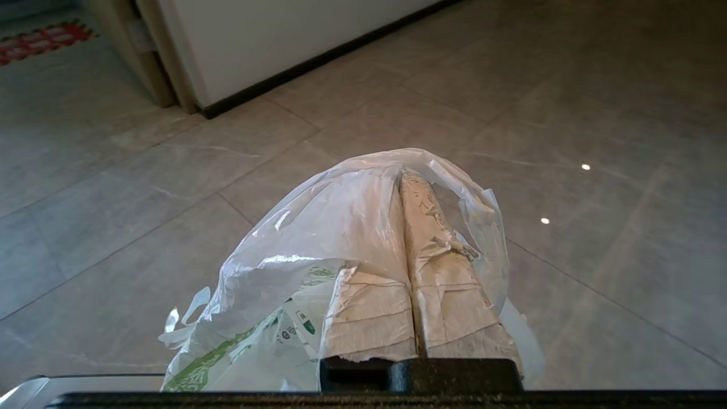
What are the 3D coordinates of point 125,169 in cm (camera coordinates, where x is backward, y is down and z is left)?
(-115.8, -11.6, 75.3)

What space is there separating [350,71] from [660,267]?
1.252 meters

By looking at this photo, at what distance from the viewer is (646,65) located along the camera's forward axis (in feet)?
4.977

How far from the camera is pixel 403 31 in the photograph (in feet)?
6.010

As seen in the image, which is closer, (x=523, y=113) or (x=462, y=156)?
(x=462, y=156)

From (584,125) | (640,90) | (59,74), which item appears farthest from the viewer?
(59,74)

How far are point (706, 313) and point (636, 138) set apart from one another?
633 millimetres

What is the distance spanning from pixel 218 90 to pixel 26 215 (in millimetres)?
681

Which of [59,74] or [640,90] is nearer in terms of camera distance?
[640,90]

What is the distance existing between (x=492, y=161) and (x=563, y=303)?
48.7cm

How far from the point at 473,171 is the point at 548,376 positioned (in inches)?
23.04

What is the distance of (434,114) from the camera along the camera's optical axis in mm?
1316

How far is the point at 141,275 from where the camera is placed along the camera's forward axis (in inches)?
34.65

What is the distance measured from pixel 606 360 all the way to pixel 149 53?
156.1cm

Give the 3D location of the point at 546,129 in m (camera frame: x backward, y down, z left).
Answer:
(-1.232, -0.258, -0.617)

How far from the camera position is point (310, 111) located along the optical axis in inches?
53.34

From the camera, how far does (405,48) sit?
169.7cm

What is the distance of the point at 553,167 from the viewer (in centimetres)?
109.9

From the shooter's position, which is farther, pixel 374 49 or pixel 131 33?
pixel 374 49

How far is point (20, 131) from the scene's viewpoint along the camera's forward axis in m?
1.331

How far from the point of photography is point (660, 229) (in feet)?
3.036

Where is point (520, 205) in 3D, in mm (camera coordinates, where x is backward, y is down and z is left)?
(-996, -3, -426)

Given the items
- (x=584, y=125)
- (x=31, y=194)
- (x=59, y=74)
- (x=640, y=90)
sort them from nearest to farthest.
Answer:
(x=31, y=194) < (x=584, y=125) < (x=640, y=90) < (x=59, y=74)
